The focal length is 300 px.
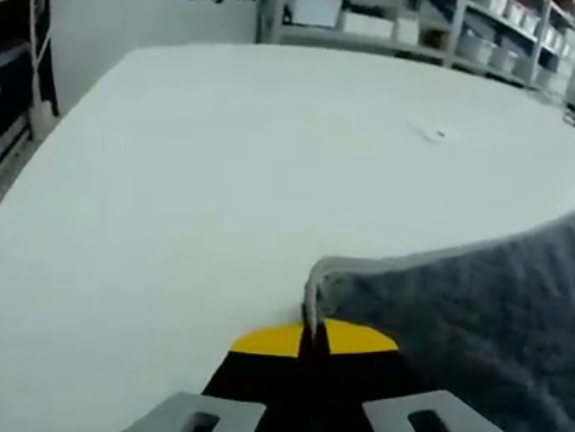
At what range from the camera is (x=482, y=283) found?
14.1cm

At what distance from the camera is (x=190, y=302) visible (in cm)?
13.6

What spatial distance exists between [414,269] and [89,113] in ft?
1.243

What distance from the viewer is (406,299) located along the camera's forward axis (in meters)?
0.134

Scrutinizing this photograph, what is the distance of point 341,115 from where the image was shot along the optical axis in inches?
13.62

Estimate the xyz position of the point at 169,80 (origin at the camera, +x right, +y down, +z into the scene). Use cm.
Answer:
(-18.7, -20.4, 41.0)

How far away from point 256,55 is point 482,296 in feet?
2.112

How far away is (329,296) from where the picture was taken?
13.3cm

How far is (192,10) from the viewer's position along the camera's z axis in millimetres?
1842

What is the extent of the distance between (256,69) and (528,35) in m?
3.485

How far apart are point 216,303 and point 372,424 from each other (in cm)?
9.7

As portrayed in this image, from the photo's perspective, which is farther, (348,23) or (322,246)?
(348,23)

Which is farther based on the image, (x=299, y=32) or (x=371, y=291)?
(x=299, y=32)

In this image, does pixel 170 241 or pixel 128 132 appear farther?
pixel 128 132

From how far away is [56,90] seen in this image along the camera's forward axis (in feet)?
5.807

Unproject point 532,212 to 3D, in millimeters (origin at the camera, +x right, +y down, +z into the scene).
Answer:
(237, 3, 223)

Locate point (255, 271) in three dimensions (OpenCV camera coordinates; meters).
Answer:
(-0.017, 0.029, 0.156)

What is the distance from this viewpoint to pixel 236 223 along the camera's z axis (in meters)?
0.183

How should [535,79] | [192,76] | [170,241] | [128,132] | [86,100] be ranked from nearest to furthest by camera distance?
[170,241] → [128,132] → [86,100] → [192,76] → [535,79]

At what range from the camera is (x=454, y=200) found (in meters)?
0.225

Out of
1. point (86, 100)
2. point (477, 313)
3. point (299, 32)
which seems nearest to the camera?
point (477, 313)

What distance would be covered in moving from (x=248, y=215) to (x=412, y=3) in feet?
10.192

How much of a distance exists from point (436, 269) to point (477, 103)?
1.902ft
